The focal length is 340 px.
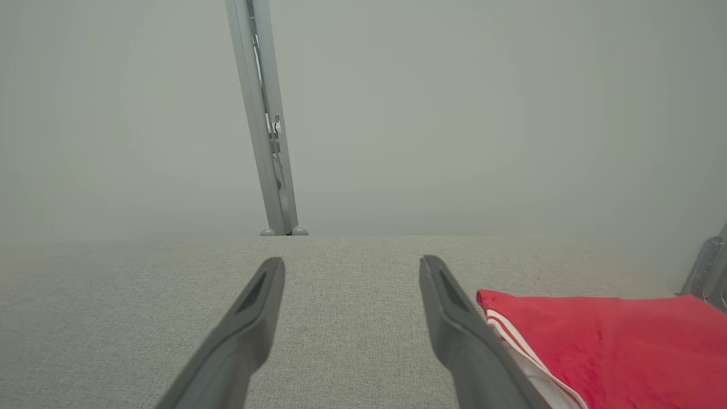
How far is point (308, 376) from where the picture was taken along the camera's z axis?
262 millimetres

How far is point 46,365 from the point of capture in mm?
278

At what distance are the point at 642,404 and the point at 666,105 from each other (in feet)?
2.05

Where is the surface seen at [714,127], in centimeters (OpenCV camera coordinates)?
(64.1, -14.1, 61.2)

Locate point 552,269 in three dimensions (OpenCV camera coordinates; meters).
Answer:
(0.221, 0.076, 0.399)

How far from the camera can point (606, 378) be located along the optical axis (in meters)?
0.21

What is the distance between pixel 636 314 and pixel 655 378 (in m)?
0.05

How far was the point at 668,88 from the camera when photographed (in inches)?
23.20

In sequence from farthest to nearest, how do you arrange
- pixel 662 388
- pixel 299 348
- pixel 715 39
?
pixel 715 39 → pixel 299 348 → pixel 662 388

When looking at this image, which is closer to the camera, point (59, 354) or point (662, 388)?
point (662, 388)

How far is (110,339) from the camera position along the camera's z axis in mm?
304

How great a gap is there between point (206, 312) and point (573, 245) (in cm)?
46.1

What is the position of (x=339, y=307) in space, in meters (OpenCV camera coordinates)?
(-0.025, 0.104, 0.336)

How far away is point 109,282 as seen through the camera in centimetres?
39.8

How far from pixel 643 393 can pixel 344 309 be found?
0.754 feet

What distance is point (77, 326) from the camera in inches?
12.82

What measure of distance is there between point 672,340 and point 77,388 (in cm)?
45.7

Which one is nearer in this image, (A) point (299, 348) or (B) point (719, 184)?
(A) point (299, 348)

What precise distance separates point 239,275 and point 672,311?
407mm

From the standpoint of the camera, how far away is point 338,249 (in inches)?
17.89

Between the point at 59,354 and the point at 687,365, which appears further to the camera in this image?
the point at 59,354

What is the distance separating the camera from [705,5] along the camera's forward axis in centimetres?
53.2

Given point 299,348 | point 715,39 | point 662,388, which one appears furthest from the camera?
point 715,39
